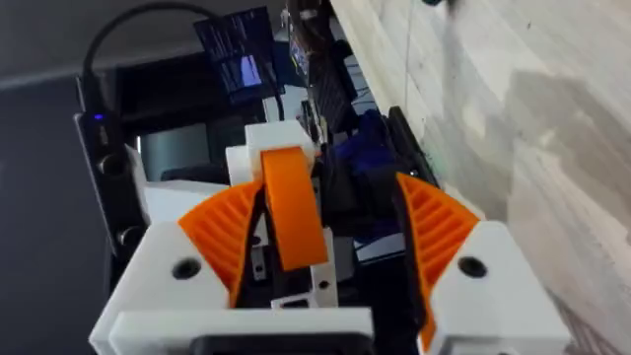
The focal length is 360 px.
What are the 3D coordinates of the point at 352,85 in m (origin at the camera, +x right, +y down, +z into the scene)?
(0.078, -0.208, 0.859)

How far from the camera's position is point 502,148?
0.859 feet

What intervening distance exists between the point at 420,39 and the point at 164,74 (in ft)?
12.923

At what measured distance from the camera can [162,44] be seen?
332.0 centimetres

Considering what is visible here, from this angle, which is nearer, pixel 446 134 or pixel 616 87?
pixel 616 87

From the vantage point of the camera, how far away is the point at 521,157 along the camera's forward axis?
0.794 feet

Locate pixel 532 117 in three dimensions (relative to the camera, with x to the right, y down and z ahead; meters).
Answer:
(0.132, -0.034, 0.222)

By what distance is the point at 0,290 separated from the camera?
228.2cm

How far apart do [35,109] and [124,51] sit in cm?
87.7

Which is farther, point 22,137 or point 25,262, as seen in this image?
point 22,137

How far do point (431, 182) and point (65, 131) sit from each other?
3267 mm

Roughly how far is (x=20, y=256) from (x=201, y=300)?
3055 mm

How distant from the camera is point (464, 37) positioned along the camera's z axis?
27.6cm

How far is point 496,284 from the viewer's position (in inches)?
4.33

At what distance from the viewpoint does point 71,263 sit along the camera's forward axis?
2.396m

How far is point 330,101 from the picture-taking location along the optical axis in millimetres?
1036

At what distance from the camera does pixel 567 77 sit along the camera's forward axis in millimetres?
189

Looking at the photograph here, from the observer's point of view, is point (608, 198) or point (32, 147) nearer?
point (608, 198)

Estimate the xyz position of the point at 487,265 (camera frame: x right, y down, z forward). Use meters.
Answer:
(0.054, 0.030, 0.116)

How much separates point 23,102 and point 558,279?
12.419 feet

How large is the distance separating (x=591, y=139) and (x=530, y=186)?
0.200 ft

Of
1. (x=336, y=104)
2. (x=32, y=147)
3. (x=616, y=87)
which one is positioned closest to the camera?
(x=616, y=87)

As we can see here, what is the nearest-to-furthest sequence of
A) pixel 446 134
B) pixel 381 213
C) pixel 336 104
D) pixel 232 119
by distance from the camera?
pixel 446 134 < pixel 381 213 < pixel 336 104 < pixel 232 119
